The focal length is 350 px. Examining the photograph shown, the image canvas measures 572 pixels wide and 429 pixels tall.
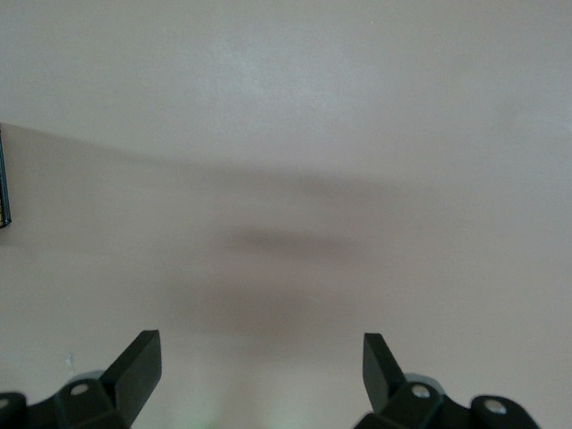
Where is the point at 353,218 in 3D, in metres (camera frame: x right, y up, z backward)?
(0.103, -0.004, -0.550)

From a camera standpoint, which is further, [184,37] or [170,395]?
[170,395]

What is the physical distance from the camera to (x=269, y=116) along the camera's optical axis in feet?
1.659

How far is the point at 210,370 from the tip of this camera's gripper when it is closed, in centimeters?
52.2

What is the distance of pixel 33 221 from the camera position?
54.0 centimetres

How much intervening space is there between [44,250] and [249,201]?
344 millimetres

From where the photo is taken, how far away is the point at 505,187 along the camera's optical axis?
0.542 m

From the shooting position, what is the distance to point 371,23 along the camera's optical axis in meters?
0.476

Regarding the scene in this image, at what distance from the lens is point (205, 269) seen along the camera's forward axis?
1.861ft

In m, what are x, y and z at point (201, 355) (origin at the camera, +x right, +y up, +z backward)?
(-0.154, -0.247, -0.610)

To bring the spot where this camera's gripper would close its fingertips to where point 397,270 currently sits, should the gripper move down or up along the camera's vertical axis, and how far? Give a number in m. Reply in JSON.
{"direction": "down", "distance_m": 0.031}

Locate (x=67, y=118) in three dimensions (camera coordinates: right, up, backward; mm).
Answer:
(-322, 142, -500)

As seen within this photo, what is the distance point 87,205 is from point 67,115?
0.134 metres

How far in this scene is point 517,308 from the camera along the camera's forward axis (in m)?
0.601

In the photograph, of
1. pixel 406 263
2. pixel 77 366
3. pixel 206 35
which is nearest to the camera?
pixel 206 35

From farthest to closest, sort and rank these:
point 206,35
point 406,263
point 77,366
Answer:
point 77,366 > point 406,263 > point 206,35

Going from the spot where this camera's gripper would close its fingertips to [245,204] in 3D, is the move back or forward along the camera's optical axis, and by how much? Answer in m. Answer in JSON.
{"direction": "forward", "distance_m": 0.376}

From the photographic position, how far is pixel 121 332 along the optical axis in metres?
0.595

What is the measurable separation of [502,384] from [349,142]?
1.783ft

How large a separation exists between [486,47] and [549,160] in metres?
0.201

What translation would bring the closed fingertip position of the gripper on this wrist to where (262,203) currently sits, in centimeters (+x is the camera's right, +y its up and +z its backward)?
(-3.0, 7.9, -37.6)

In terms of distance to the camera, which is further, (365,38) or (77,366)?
(77,366)

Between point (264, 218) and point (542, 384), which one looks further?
point (542, 384)

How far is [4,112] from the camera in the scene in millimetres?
496

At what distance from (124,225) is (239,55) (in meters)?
0.312

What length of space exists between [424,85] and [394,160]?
11.4cm

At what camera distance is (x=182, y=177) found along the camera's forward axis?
526 millimetres
